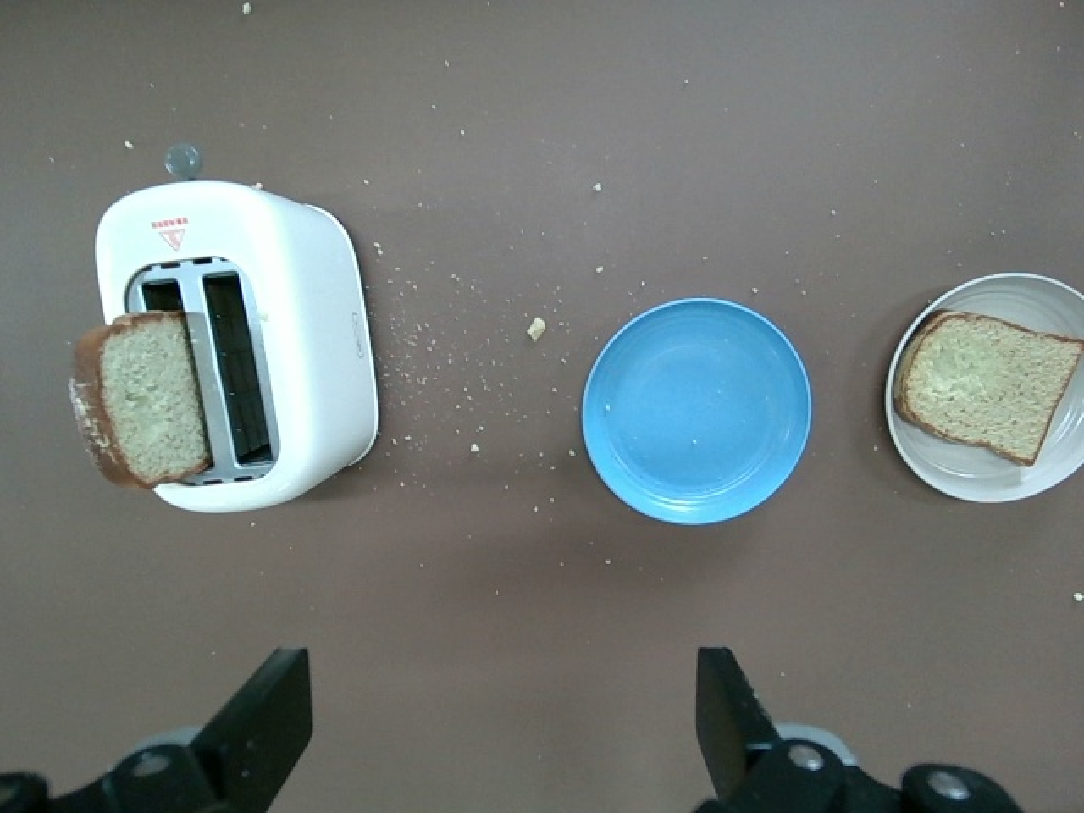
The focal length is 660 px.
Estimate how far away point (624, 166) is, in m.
0.555
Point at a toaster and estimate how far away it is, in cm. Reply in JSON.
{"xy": [258, 266], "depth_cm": 42.0}
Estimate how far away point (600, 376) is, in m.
0.566
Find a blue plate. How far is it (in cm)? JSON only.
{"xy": [698, 402], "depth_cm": 57.9}
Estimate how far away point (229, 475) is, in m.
0.445
